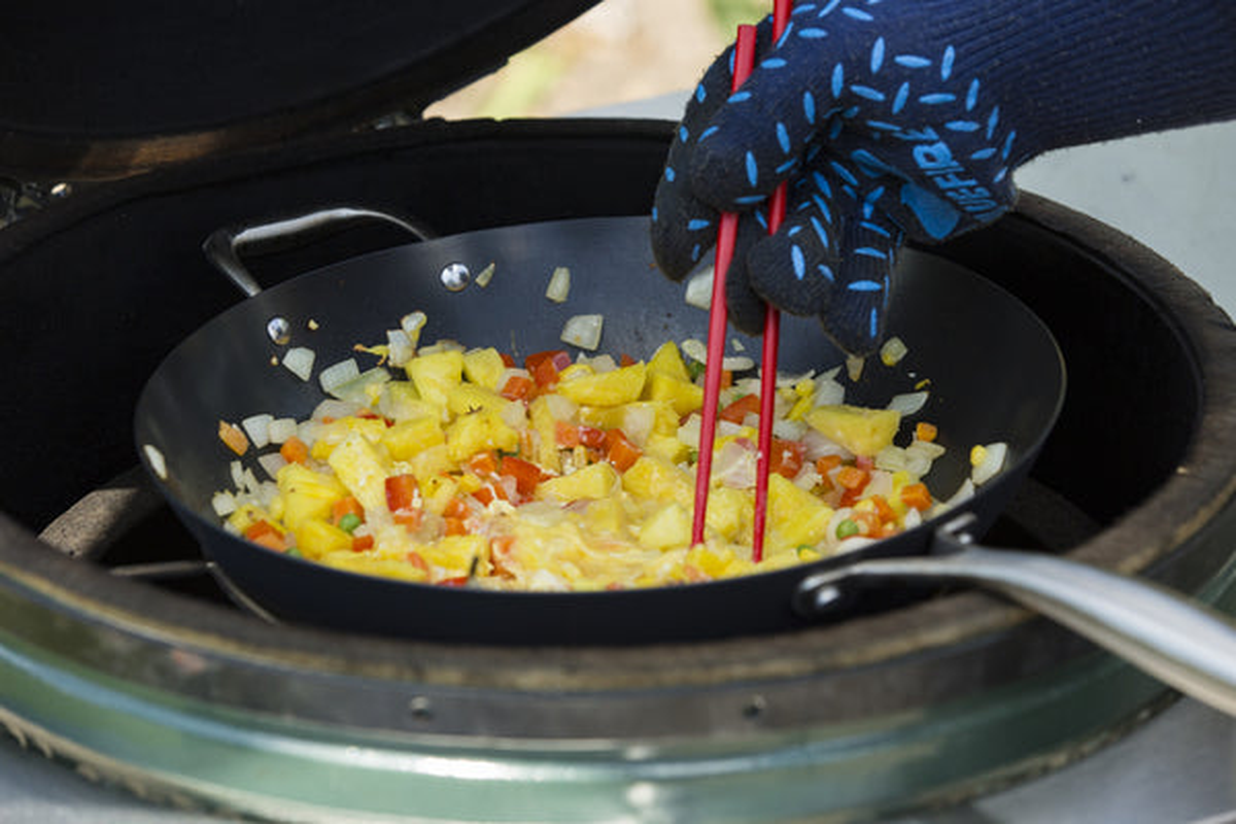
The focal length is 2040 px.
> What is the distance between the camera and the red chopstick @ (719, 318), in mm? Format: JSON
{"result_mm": 673}
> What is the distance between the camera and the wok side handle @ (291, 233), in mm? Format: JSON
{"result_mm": 811}
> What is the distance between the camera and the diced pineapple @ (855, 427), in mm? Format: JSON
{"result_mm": 753}
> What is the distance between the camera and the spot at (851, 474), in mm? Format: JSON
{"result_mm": 739}
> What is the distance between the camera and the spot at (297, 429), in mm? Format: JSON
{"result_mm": 787}
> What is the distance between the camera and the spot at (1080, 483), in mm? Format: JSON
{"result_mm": 776}
